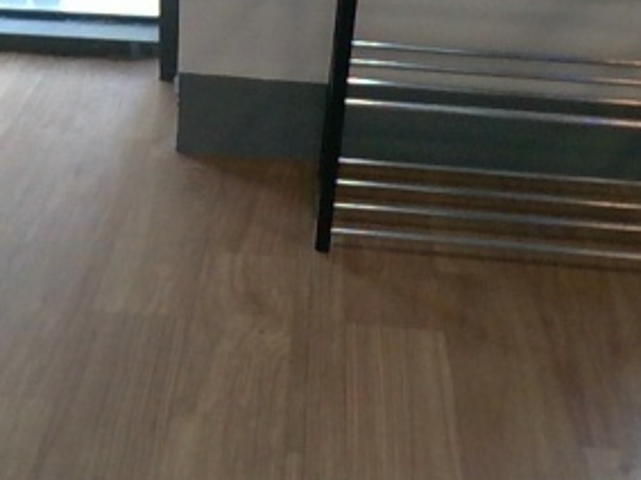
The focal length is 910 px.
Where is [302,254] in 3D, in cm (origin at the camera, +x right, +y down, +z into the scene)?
(-2.3, 1.7, 104.9)

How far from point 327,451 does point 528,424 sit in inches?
7.48

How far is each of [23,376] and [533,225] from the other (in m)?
0.625

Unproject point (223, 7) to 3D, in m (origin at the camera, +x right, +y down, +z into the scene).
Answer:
(-0.121, -0.285, 1.103)

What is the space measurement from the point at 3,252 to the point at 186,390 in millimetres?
317

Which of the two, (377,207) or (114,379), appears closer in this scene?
(114,379)

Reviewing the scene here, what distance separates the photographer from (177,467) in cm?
76.3

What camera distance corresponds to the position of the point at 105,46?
1507 mm

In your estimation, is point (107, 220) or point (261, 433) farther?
point (107, 220)

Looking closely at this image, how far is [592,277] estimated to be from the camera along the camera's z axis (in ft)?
3.431

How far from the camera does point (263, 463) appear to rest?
2.551 ft

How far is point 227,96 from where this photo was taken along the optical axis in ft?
3.828

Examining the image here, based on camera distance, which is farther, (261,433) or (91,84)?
(91,84)

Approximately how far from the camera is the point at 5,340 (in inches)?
34.50

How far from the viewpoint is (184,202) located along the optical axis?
113.1cm

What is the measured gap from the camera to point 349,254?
1054 mm

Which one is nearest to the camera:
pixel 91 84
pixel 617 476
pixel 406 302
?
pixel 617 476

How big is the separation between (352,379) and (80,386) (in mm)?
258

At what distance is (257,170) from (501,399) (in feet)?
1.609

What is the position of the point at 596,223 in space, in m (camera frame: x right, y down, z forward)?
(0.325, -0.020, 1.118)

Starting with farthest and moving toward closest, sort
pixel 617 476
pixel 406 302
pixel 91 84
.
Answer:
pixel 91 84
pixel 406 302
pixel 617 476

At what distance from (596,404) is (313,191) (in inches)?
18.02

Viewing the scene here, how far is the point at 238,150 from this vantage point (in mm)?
1213
